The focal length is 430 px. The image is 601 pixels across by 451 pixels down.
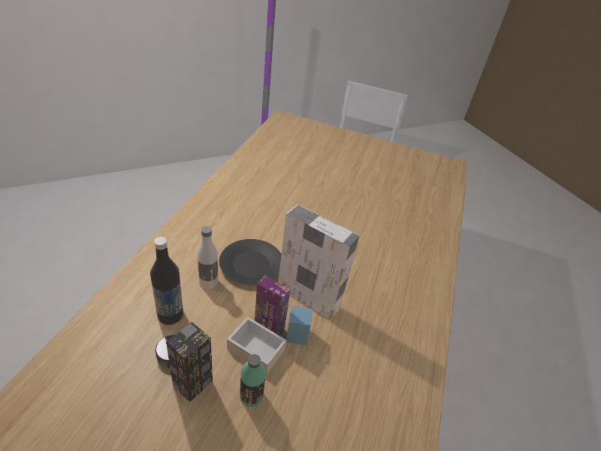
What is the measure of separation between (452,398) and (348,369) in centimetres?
123.7

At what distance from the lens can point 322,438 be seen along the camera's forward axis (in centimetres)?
106.1

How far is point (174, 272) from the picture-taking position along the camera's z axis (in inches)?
45.37

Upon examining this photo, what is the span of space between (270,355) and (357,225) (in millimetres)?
681

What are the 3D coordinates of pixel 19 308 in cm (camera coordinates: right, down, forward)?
(-149.5, 44.1, 228.4)

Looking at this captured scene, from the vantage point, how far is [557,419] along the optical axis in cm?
214.8

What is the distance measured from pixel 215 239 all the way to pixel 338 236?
571 millimetres

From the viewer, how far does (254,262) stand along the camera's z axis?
148.1cm

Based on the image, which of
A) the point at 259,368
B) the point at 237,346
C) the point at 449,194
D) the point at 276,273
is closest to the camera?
the point at 259,368

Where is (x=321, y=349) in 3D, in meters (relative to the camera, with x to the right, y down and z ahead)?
(0.062, 0.363, 1.253)

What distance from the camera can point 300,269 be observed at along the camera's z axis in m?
1.297

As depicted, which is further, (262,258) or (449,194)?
(449,194)

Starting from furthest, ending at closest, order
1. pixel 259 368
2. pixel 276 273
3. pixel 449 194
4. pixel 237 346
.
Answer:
pixel 449 194 > pixel 276 273 > pixel 237 346 > pixel 259 368

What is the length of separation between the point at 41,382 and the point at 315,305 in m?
0.761

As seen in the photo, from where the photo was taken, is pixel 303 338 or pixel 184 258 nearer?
pixel 303 338

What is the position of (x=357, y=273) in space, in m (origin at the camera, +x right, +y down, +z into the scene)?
(0.199, 0.167, 1.504)

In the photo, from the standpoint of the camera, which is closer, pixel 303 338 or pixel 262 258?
pixel 303 338

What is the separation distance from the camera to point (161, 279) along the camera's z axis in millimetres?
1137

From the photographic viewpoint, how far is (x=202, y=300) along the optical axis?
1.340m

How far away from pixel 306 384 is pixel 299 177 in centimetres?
99.0

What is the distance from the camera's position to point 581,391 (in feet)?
7.485

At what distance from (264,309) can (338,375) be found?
275mm

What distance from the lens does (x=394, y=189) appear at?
192.2 cm
